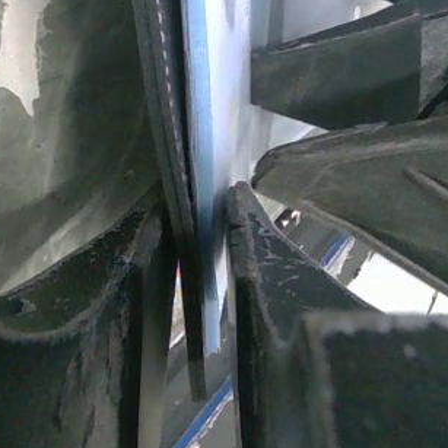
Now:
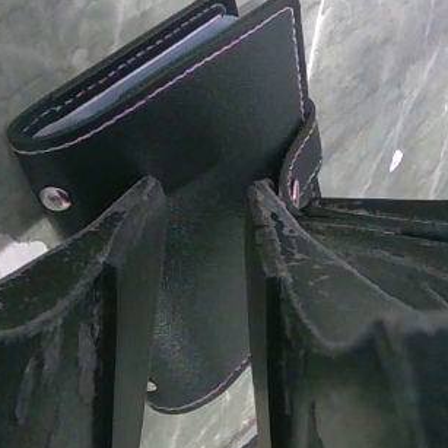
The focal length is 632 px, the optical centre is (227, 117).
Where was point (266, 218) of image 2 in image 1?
on the gripper
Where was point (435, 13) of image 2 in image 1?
out of view
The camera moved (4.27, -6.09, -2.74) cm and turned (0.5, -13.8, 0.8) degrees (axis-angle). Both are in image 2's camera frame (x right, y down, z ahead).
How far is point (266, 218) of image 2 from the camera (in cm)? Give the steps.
In image 1: it moves with the camera, so can't triangulate
Depth ≈ 11.6 cm
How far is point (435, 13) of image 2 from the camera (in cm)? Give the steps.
In image 1: out of view, so can't triangulate
Depth ≈ 26.1 cm
